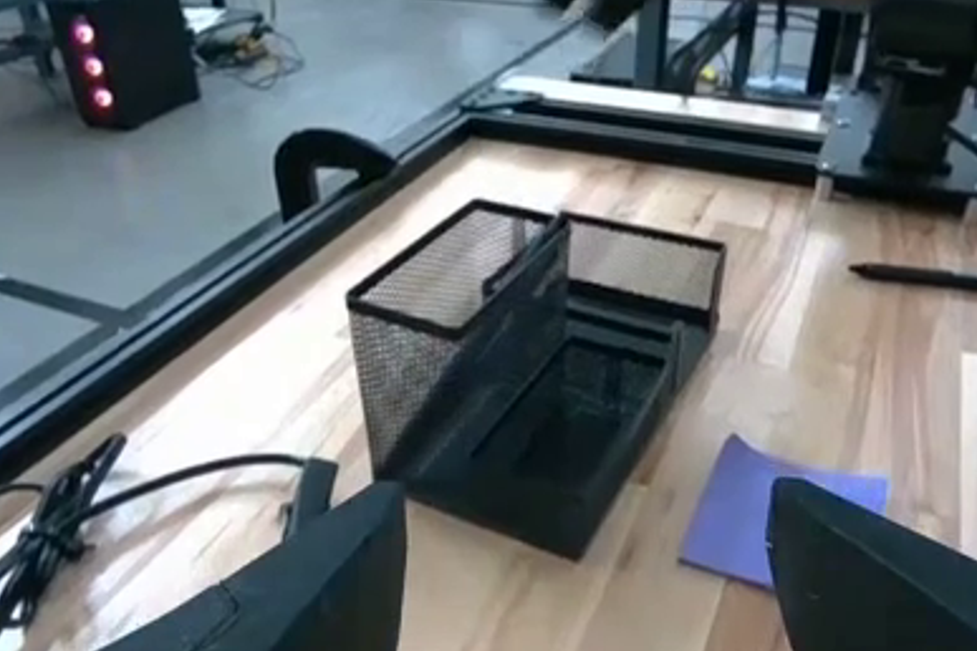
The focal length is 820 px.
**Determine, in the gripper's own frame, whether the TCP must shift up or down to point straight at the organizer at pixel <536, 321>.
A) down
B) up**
A

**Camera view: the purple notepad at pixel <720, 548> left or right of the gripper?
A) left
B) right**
B

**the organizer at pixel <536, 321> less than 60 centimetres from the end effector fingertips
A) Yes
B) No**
A

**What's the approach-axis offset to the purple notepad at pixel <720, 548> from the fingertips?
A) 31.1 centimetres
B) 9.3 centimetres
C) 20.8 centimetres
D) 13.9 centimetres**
C

